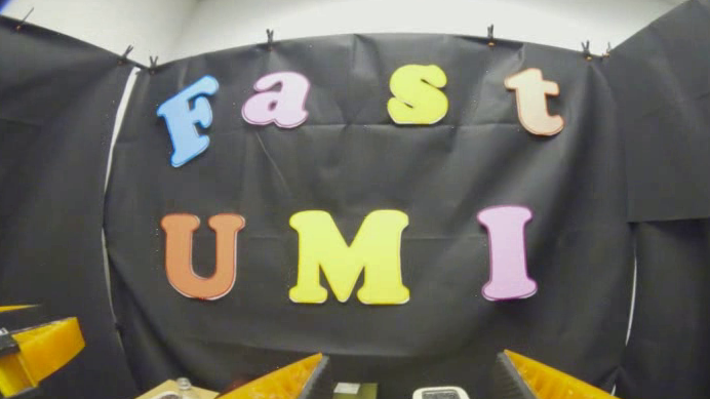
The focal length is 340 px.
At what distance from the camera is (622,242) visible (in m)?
0.73

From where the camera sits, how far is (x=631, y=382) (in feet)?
1.82

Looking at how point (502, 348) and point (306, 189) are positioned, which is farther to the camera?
point (306, 189)

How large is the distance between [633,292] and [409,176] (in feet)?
2.66

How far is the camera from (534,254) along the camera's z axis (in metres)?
0.80

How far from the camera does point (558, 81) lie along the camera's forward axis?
92.0 cm

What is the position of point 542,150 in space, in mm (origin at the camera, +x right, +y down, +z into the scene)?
(562, -186, 877)

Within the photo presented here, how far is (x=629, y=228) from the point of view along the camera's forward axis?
73.5 cm

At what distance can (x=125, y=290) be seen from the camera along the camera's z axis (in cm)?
95.9

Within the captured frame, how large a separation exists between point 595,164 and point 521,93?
35.5 cm

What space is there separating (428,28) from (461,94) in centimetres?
40.3

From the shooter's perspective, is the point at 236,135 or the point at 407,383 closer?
the point at 407,383

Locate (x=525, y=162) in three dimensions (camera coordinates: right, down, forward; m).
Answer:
(0.503, -0.137, 0.880)

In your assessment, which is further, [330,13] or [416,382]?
[330,13]

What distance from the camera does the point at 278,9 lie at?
127.3 cm

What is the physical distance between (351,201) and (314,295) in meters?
0.33

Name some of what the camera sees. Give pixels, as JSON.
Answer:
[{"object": "glass jar", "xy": [183, 393]}]

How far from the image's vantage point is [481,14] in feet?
3.58
